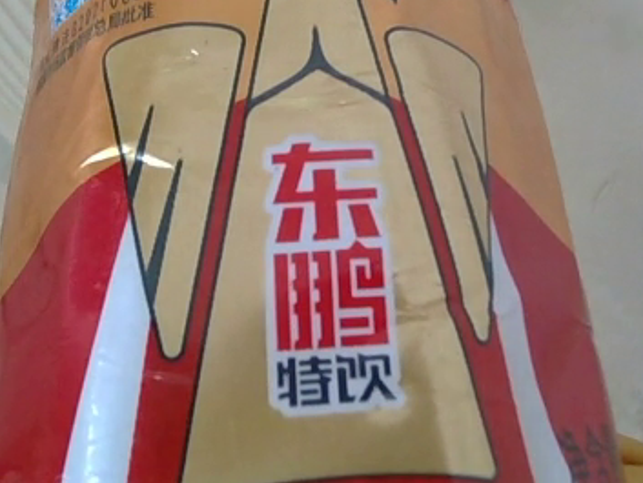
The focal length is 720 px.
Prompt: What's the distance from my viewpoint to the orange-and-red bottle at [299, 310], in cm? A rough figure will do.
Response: 5 cm.

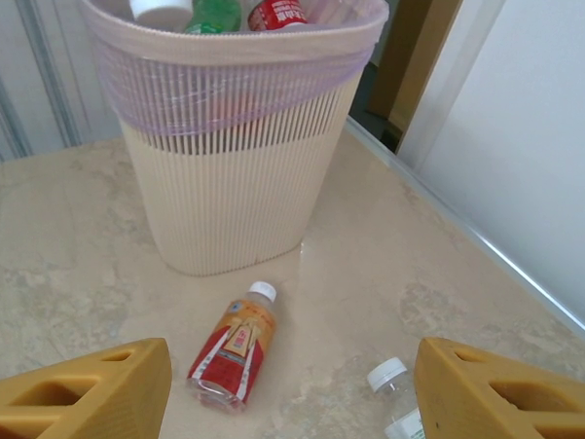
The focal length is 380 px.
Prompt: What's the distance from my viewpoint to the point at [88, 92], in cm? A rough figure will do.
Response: 62 cm.

